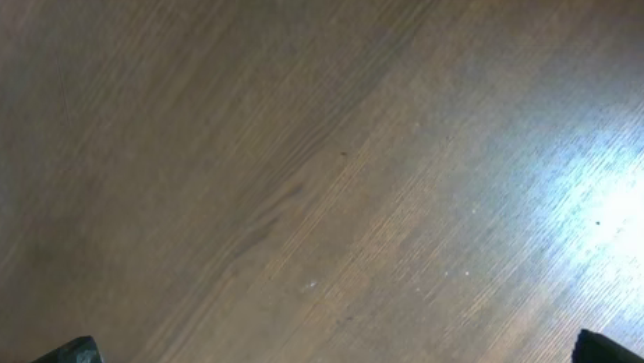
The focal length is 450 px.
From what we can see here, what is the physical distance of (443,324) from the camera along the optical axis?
1.311ft

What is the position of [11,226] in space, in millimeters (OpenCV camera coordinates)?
(-288, 42, 414)

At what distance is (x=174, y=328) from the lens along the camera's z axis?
0.41 m

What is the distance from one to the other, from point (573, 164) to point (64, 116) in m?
0.45

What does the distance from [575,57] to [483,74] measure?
0.08 meters

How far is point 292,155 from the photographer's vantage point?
0.40 meters

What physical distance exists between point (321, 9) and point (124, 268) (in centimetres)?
29.0

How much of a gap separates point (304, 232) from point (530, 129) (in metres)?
0.21

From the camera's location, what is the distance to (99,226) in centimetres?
40.9

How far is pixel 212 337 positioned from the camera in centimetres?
41.1

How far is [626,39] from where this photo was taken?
37.6 cm

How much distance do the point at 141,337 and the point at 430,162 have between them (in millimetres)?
308

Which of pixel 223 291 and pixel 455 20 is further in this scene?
pixel 223 291

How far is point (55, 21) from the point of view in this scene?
399mm

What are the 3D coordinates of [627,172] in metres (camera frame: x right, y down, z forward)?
(0.260, -0.008, 0.383)

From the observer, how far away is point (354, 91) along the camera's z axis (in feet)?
1.28

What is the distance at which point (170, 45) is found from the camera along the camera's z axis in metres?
0.40

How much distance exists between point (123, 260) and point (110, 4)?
22.6cm

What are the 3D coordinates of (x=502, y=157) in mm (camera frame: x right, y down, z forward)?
(154, -21, 387)

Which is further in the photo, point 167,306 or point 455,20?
point 167,306
